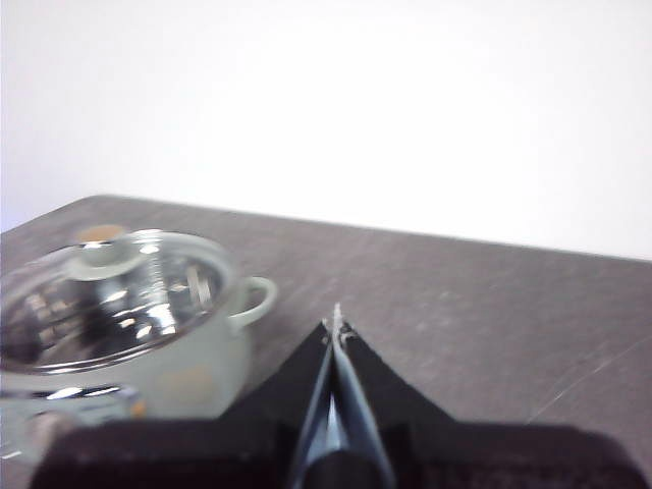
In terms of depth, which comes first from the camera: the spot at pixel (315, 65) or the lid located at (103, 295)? The lid located at (103, 295), it seems.
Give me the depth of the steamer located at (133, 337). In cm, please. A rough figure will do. Close to 54 cm.
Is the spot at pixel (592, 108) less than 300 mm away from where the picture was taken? no
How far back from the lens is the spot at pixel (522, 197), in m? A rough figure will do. 0.75 m, roughly.
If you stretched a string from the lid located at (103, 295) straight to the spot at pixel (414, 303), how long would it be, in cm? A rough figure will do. Somewhere around 40 cm.
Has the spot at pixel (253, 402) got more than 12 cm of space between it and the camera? no
